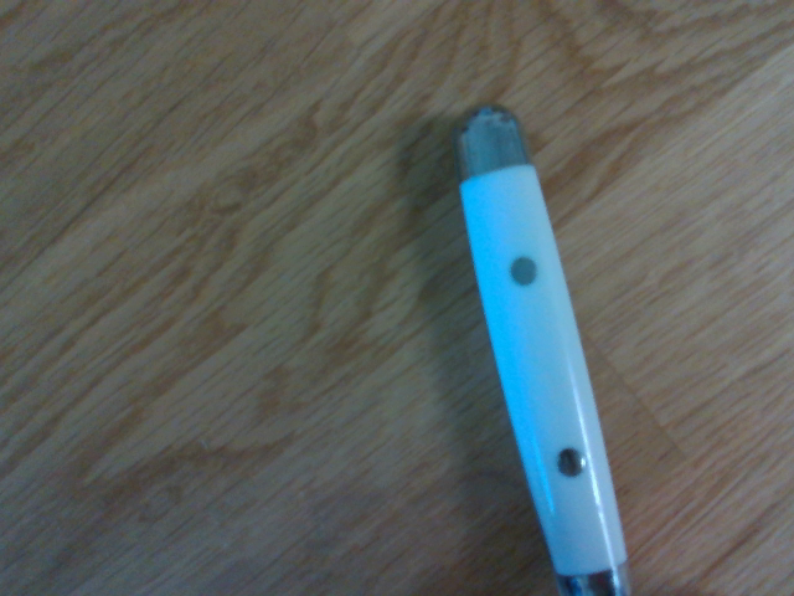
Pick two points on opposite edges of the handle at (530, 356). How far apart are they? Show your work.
True size: about 1.6 cm
Endpoints: (497, 365), (581, 344)
Size in pixels = sqrt((581 - 497)^2 + (365 - 344)^2) = 87 px
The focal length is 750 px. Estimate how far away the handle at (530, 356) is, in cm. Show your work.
Depth = focal length * true size / size in pixels = 750 * 1.6 / 87 = 13.8 cm
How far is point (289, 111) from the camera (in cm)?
15.1
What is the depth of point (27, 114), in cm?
14.9
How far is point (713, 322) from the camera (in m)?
0.15
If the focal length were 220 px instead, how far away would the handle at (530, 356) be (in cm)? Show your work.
Depth = focal length * true size / size in pixels = 220 * 1.6 / 87 = 4.0 cm
